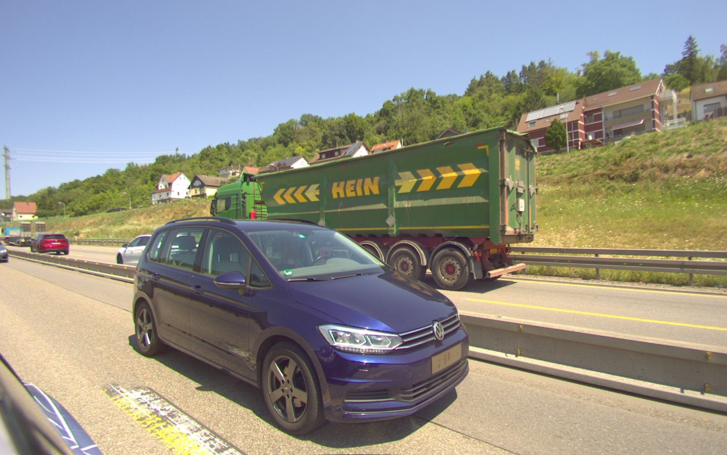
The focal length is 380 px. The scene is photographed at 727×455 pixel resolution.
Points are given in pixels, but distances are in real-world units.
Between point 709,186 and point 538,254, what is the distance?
72.3ft

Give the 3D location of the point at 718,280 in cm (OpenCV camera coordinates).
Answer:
(882, 127, 922)

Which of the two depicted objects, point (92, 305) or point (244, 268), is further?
point (92, 305)

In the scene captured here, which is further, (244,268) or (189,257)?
(244,268)

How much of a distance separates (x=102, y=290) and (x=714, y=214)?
2770 cm

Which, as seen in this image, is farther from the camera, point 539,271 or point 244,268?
point 539,271

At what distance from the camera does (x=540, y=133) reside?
7.94 metres

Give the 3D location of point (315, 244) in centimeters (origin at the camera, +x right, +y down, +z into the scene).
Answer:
(-53, 23, 468)

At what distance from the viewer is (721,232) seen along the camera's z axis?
16656 mm

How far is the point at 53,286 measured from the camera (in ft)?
37.1

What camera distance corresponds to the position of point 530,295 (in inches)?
326

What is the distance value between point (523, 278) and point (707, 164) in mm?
25448

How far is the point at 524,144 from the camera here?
821 cm

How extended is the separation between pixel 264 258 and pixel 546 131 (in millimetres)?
6667

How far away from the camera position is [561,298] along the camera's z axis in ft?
26.0

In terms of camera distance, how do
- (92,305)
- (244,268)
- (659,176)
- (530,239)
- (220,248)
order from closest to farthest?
(220,248) → (244,268) → (92,305) → (530,239) → (659,176)

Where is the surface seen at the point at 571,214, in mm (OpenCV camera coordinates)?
(5562, -307, 9858)

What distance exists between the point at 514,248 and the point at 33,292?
12.4 meters

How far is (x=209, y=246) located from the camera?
3.75 metres

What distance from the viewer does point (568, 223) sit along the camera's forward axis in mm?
9493

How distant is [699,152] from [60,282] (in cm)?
3832

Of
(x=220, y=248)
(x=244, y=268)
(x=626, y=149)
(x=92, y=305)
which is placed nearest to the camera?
(x=220, y=248)

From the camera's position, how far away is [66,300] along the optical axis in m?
8.50
